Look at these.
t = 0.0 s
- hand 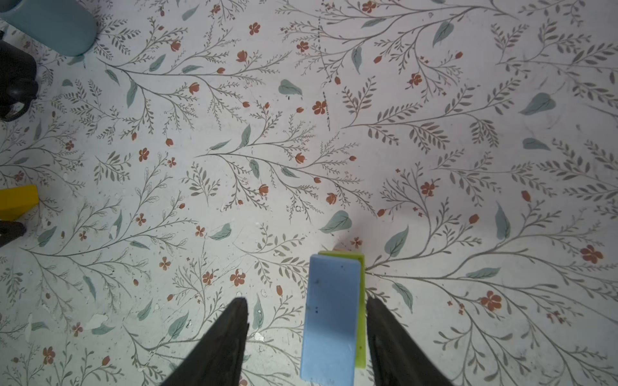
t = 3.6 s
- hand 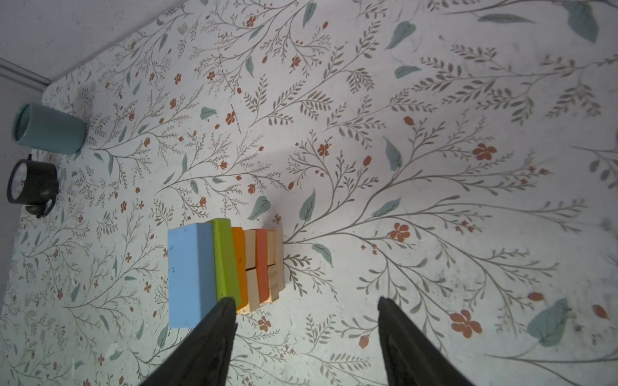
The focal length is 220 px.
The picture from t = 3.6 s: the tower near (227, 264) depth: 0.156 meters
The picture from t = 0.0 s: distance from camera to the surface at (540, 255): 0.193 meters
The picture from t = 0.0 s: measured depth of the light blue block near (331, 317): 0.118 meters
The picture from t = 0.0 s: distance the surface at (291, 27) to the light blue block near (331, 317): 0.305 meters
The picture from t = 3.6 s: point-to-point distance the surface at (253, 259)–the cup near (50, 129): 0.485 meters
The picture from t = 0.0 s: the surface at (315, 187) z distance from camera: 0.237 meters
